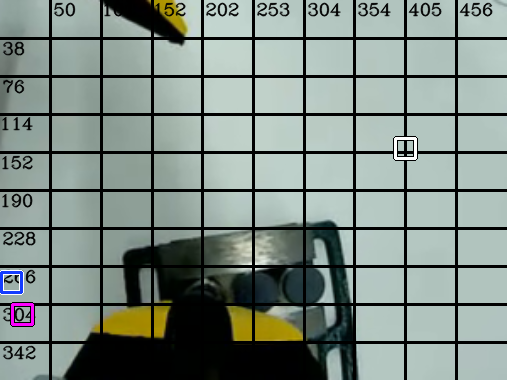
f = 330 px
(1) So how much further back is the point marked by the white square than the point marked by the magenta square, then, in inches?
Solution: ~2.6 in
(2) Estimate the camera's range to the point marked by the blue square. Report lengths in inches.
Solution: ~7.0 in
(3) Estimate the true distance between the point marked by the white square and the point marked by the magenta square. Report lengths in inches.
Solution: ~12.1 in
